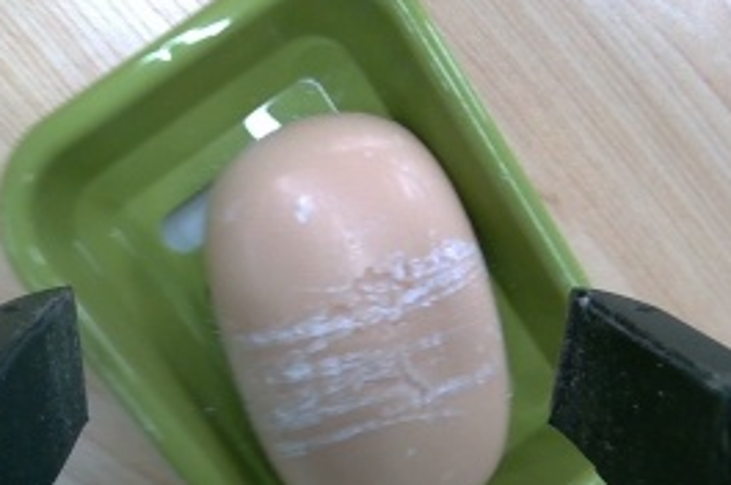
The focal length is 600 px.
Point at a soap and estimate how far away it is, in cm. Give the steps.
Pixel: (357, 321)
Edges: (230, 367), (489, 280)
Apparent size = sqrt((489 - 230)^2 + (367 - 280)^2) = 273 px
Actual size: about 5.7 cm
Distance = focal length * actual size / apparent size = 600 * 5.7 / 273 = 12.5 cm
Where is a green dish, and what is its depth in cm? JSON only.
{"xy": [119, 180], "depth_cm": 13.1}
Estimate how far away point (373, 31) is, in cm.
12.1
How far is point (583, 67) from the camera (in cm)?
16.0
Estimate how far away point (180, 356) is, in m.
0.14
